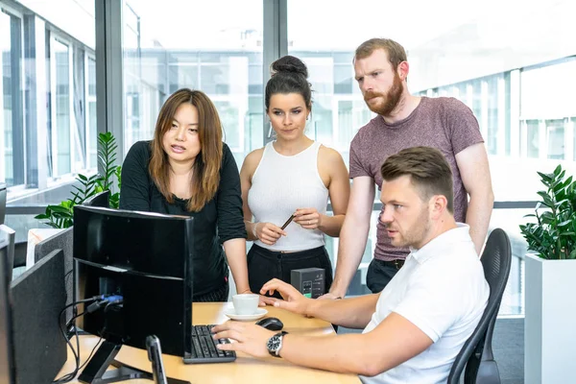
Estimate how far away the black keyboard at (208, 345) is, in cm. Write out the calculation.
Opposite edges: (182, 357), (236, 357)
Actual size ≈ 15.1 cm
Size in pixels = 236 − 182 = 54 px
Focal length ≈ 710 px
Distance from the camera = focal length × actual size ÷ size in pixels = 710 × 15.1 ÷ 54 = 198.5 cm
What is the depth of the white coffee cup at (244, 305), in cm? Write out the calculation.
Opposite edges: (232, 302), (259, 302)
Actual size ≈ 8.7 cm
Size in pixels = 259 − 232 = 27 px
Distance from the camera = focal length × actual size ÷ size in pixels = 710 × 8.7 ÷ 27 = 228.8 cm
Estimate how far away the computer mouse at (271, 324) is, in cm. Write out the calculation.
Opposite edges: (256, 321), (283, 328)
Actual size ≈ 8.3 cm
Size in pixels = √((283 − 256)² + (328 − 321)²) = 28 px
Distance from the camera = focal length × actual size ÷ size in pixels = 710 × 8.3 ÷ 28 = 210.5 cm
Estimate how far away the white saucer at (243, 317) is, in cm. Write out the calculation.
Opposite edges: (225, 314), (267, 313)
Actual size ≈ 13.8 cm
Size in pixels = √((267 − 225)² + (314 − 313)²) = 42 px
Distance from the camera = focal length × actual size ÷ size in pixels = 710 × 13.8 ÷ 42 = 233.3 cm
